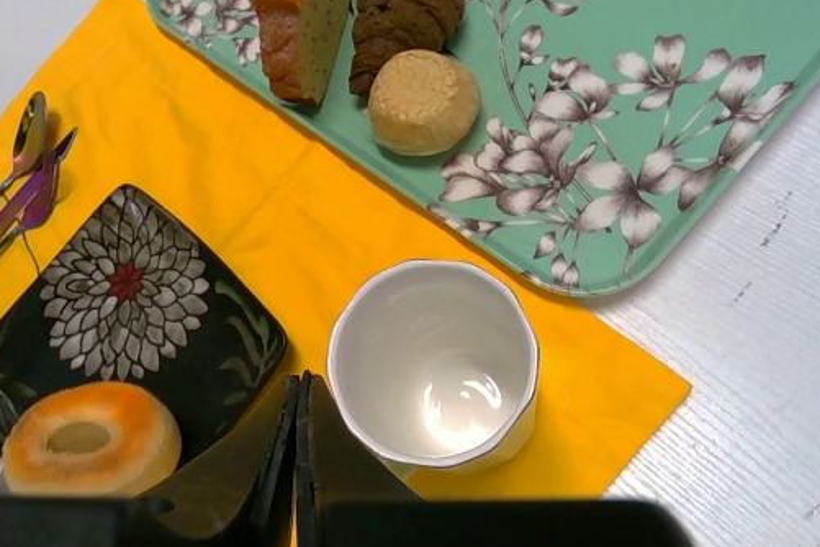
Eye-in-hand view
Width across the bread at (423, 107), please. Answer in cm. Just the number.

6.3

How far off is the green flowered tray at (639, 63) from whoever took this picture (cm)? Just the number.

37.1

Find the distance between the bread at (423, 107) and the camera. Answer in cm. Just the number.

36.8

